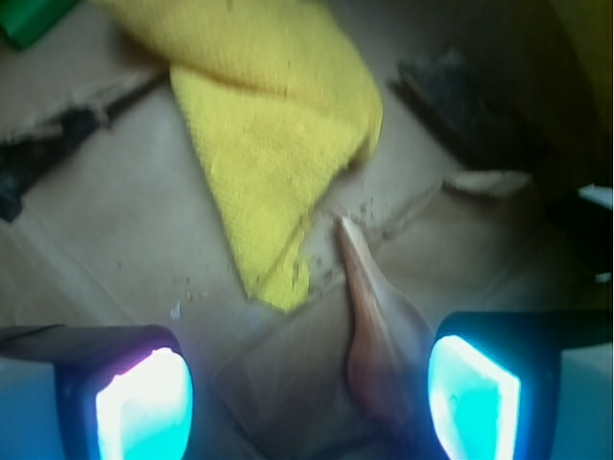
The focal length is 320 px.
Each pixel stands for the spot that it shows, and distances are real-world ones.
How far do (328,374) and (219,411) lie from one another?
1.72 inches

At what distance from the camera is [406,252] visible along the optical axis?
0.12m

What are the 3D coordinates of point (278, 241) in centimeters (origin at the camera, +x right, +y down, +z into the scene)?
(-0.5, 0.2, 11.2)

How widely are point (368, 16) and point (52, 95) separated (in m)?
0.13

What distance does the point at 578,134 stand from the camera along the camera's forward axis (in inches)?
4.28

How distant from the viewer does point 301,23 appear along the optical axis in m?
0.11

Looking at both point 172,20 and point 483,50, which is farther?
point 483,50

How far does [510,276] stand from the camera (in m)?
0.12

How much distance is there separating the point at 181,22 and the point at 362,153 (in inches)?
2.76

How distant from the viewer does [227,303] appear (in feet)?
0.40

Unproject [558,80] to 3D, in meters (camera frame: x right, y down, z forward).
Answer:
(0.095, -0.055, 0.101)

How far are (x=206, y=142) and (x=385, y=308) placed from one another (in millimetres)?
82

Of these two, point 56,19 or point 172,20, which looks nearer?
point 172,20

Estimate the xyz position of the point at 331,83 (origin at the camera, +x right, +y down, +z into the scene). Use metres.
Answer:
(0.014, -0.054, 0.112)

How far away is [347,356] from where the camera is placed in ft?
0.39

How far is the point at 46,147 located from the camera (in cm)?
10.8

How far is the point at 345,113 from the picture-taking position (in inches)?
4.41

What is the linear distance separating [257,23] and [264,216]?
2.45 inches

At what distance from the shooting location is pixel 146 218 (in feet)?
0.40

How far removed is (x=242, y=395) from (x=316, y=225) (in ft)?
0.23
